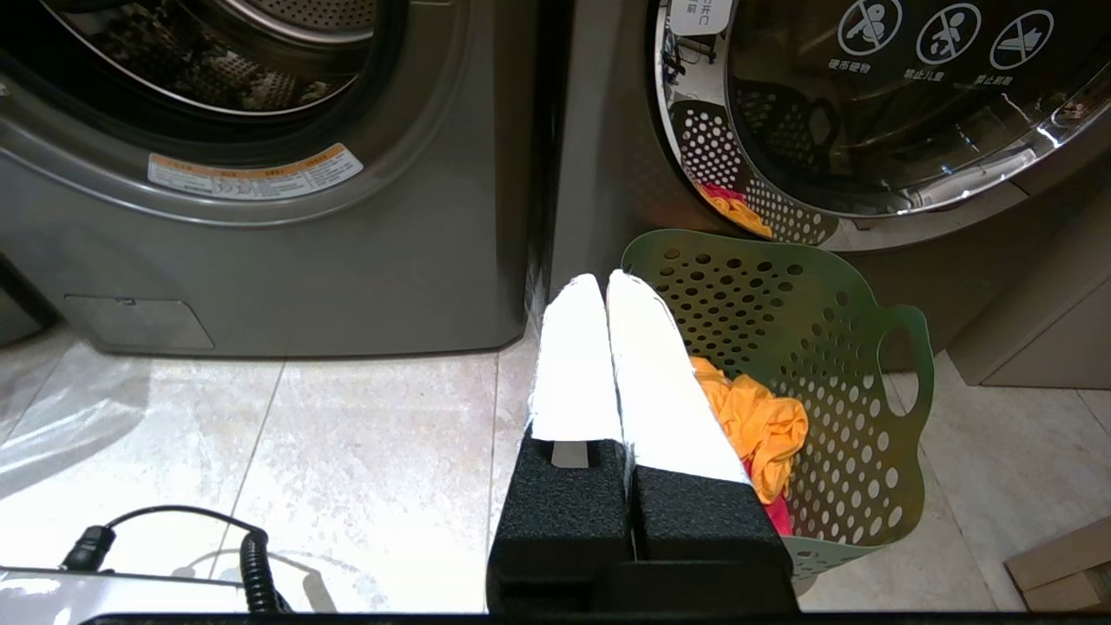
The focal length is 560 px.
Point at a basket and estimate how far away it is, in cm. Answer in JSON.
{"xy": [833, 347], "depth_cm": 68.5}
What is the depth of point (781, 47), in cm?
51.2
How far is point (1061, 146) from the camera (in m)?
0.581
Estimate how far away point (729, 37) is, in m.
0.495
